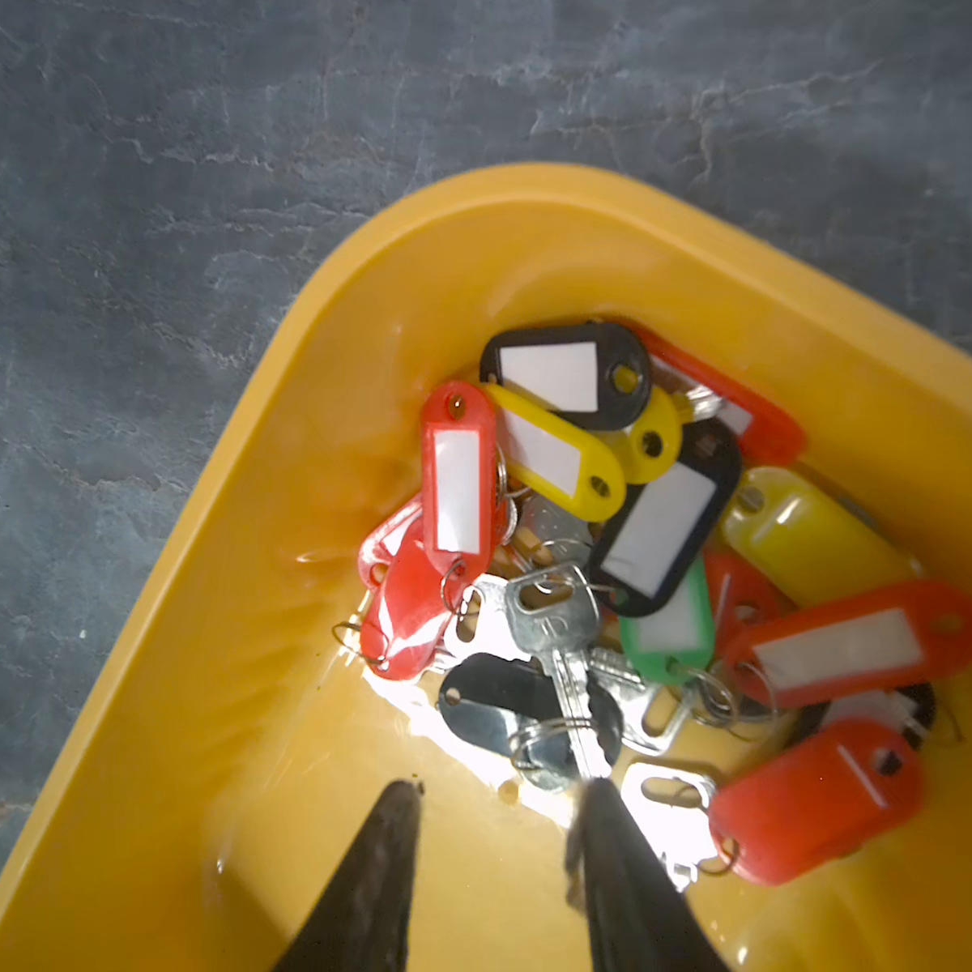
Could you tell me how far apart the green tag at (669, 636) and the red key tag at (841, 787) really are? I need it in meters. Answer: About 0.047 m
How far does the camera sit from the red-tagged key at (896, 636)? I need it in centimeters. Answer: About 11.1 cm
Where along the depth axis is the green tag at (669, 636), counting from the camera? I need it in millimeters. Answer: About 132 mm
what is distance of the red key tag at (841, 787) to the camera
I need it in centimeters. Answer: About 12.1 cm
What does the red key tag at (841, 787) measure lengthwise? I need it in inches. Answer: About 1.8 in
